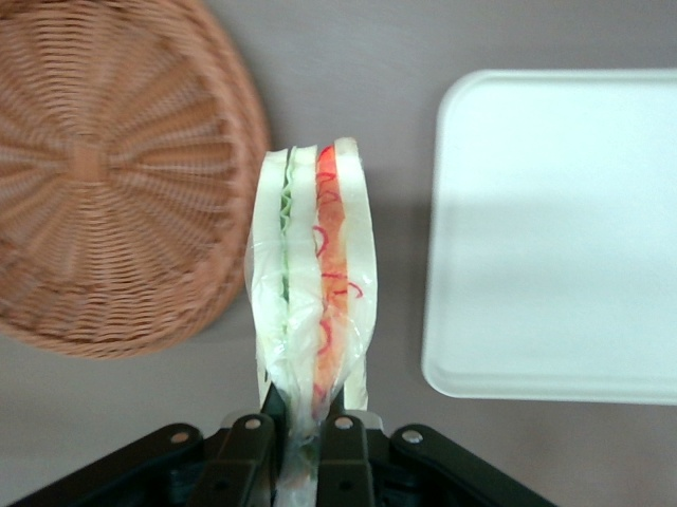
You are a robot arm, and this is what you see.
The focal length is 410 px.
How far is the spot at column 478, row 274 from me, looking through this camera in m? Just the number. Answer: 0.338
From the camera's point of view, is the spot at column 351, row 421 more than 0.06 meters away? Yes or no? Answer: Yes.
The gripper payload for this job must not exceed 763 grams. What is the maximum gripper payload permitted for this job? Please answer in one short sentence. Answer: The maximum permitted gripper payload is 763 grams.
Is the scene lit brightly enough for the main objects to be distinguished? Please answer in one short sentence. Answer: Yes, the lighting is sufficient for the main objects to be distinguished clearly.
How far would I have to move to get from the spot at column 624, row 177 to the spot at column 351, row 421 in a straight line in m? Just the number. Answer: 0.307
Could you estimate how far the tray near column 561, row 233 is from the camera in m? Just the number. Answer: 0.325
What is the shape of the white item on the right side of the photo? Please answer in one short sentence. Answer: The visible part suggests a rectangle with rounded corners.
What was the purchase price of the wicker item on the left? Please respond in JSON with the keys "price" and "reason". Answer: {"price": null, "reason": "The purchase price cannot be determined from the photo."}
